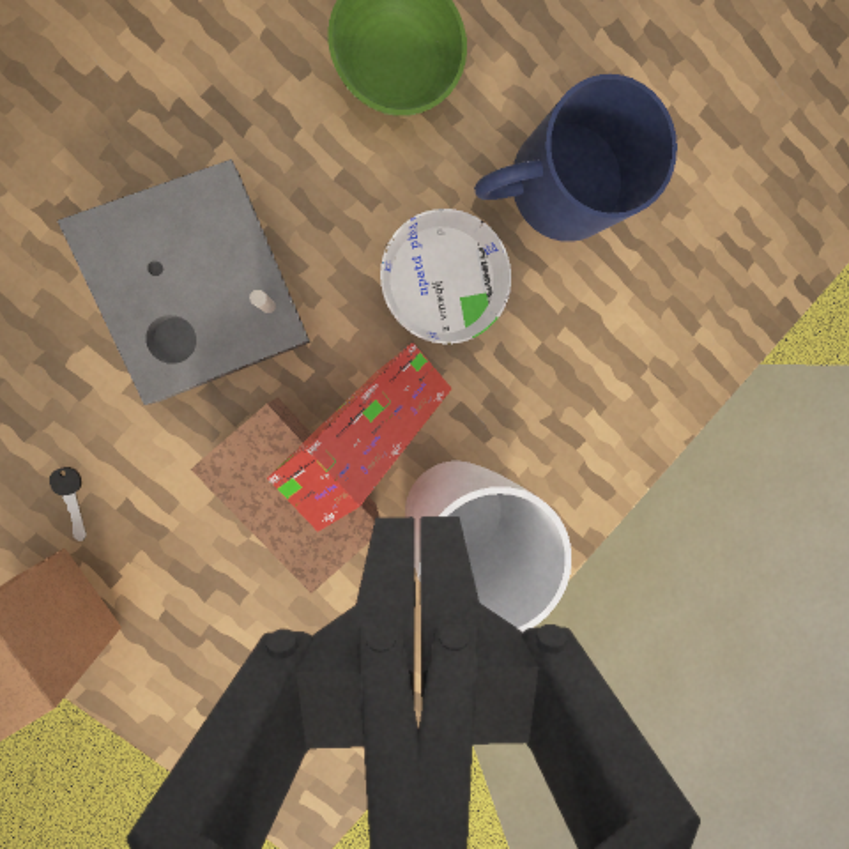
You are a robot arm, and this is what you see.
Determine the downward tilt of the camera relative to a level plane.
81 degrees
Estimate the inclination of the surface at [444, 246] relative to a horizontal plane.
0 degrees
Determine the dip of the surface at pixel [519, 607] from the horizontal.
90 degrees
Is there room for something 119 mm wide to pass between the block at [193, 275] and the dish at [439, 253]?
nope
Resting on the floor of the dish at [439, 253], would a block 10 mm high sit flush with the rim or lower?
yep
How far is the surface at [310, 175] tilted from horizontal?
0 degrees
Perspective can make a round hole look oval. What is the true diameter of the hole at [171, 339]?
29 mm
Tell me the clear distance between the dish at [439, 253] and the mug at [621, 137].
11 mm
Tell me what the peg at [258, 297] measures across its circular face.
9 mm
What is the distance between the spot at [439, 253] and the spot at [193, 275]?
159 mm
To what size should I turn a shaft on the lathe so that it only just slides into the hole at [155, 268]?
9 mm
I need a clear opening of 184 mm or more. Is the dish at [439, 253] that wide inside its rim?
nope
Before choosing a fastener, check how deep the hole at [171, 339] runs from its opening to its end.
18 mm
